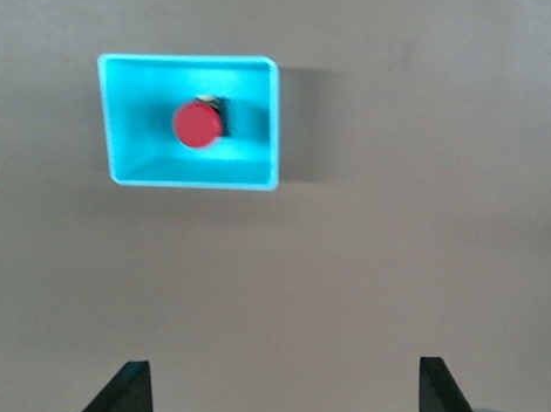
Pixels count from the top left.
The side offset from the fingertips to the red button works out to 0.09m to the left.
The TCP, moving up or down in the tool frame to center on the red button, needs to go 0.10m up.
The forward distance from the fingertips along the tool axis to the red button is 0.21m.
